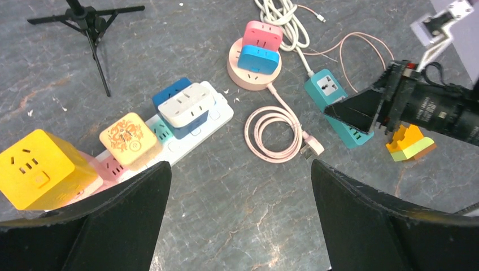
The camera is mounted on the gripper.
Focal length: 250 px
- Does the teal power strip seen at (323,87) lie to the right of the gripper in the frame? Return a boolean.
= true
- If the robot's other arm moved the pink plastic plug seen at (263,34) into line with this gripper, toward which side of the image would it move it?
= left
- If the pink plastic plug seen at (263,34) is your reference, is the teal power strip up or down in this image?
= down
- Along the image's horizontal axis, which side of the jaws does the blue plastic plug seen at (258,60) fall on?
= right
